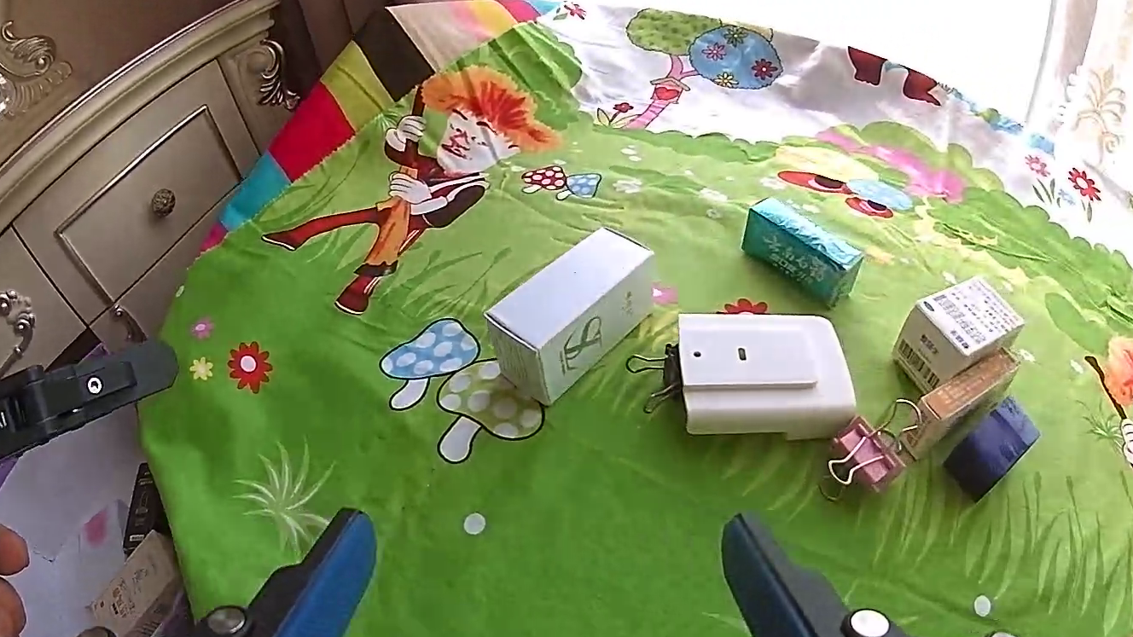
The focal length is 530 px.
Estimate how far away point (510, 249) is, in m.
0.33
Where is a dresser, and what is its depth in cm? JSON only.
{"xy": [141, 193], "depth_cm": 39.1}
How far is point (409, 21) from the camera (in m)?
0.37
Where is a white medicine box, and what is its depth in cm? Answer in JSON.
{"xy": [586, 301], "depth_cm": 23.5}
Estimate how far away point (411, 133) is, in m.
0.40
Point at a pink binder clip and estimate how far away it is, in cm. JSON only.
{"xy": [866, 454], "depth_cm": 19.2}
